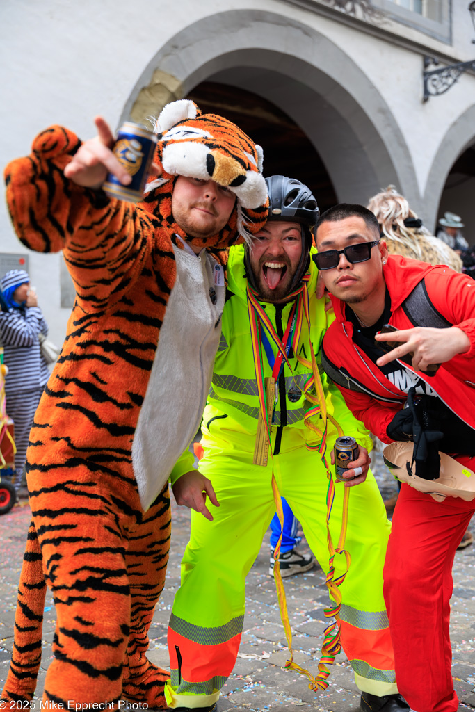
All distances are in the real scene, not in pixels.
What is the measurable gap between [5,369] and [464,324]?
4356 mm

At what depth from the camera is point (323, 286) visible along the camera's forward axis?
2.73 metres

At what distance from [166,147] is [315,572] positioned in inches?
123

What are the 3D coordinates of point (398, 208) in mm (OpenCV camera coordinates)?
(1160, -1057, 4852)

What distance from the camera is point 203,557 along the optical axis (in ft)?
8.50

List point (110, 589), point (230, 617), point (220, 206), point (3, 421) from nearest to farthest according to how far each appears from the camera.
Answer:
1. point (110, 589)
2. point (220, 206)
3. point (230, 617)
4. point (3, 421)

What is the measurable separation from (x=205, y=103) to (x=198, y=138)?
896 cm

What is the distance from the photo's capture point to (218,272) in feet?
7.90

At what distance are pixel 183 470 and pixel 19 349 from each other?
13.1 feet

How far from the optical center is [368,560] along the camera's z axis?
8.51 feet

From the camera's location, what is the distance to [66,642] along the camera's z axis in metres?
1.74

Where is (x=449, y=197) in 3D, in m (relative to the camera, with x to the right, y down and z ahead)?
(4.81, -3.59, 15.30)

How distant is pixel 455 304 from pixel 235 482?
1097 mm

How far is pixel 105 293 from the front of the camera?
1841 millimetres

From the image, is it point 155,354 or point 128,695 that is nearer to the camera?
point 155,354

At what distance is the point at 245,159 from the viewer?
7.08 feet

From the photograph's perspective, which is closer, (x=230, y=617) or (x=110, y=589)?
(x=110, y=589)

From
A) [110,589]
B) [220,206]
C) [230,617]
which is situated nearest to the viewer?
[110,589]

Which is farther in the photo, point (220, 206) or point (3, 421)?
point (3, 421)

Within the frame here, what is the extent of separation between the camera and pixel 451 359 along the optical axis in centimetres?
218

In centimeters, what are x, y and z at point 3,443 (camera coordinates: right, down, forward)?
(-196, 73, 566)

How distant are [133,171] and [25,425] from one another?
16.5ft

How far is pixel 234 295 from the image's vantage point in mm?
2689
